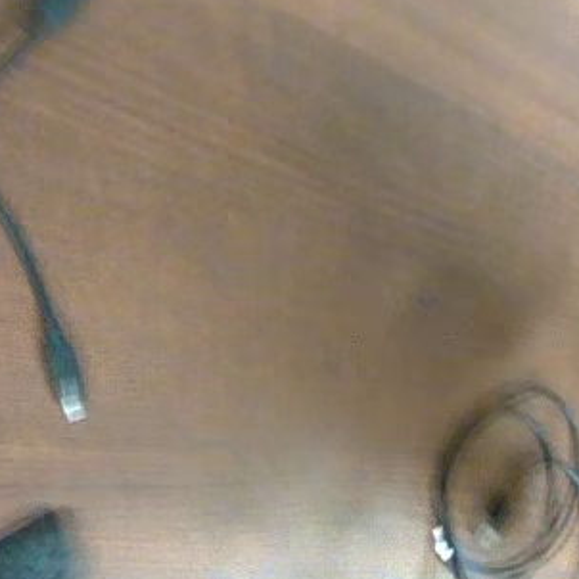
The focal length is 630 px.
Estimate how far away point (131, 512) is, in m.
0.29
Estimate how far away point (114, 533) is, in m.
0.28
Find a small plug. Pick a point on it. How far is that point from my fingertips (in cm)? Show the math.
Where the fingertips would meet: at (346, 546), depth ≈ 9.5 cm
Small plug: at (58, 351), depth ≈ 27.4 cm
Ahead = object depth - fingertip depth = 27.4 - 9.5 = 17.9 cm
Right of the fingertips ≈ -12.9 cm
Down from the fingertips ≈ -2.2 cm
Distance = √(ahead² + right² + down²) = √(17.9² + (-12.9)² + (-2.2)²) = 22.2 cm
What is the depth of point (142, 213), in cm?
29.6
